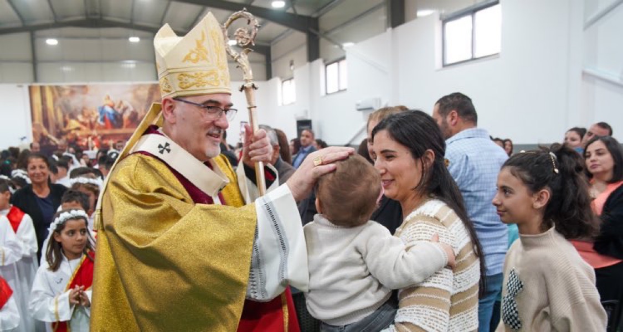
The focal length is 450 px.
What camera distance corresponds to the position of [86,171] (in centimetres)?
496

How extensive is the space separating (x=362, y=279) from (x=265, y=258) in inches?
11.4

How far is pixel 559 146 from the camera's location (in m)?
2.14

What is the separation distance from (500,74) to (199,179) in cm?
706

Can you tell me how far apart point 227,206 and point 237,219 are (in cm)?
7

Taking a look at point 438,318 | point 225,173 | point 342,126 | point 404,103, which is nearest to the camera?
point 438,318

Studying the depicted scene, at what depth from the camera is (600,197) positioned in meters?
3.16

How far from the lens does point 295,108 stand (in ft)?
55.2

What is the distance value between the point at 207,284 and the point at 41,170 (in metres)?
3.86

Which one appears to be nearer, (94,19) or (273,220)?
(273,220)

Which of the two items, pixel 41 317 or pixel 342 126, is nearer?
pixel 41 317

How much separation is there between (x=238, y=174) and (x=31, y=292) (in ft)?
5.36

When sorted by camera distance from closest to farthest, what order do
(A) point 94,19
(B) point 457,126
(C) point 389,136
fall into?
(C) point 389,136 < (B) point 457,126 < (A) point 94,19

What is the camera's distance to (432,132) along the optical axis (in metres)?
1.52

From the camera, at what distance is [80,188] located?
3879 mm

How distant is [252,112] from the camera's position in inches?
78.2

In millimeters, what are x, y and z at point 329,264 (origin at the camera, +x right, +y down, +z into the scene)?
(52, 287, 1308)

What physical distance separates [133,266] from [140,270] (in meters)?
0.03

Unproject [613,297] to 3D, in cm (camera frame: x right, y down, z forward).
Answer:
(184, 80, 274)

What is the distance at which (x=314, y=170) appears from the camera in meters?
1.34

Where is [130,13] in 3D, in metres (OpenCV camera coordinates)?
(-6.68, -5.63, 16.59)

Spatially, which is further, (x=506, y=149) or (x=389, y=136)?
(x=506, y=149)

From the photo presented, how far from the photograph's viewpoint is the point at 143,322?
1314mm
